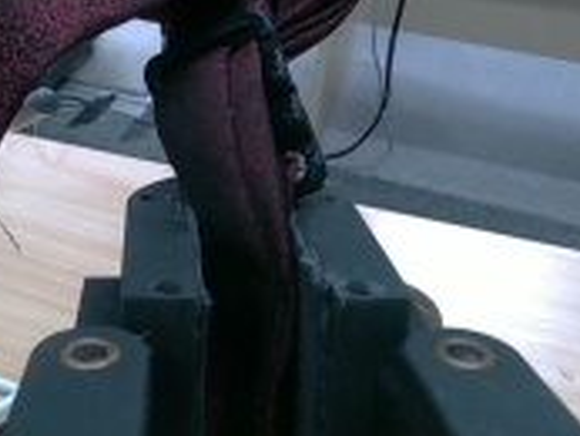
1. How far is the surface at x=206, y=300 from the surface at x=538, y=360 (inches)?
Roughly 12.4 inches.
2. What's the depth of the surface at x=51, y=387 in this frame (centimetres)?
I'd estimate 6.4 centimetres.
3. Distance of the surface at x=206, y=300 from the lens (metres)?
Approximately 0.079 metres.
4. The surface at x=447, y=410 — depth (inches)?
Maybe 2.6 inches.
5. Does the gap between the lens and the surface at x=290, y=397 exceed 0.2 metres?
No
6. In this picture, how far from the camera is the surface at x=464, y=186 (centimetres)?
That's 171.1 centimetres.
